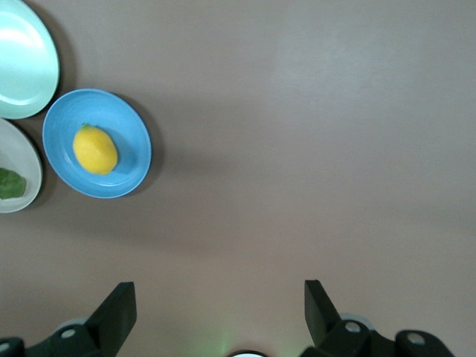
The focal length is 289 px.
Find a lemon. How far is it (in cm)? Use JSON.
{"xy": [95, 149], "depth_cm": 47.6}
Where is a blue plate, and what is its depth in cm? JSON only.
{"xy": [126, 116], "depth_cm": 50.4}
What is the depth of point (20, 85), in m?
0.509
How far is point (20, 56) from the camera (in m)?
0.494
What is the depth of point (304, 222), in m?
0.553
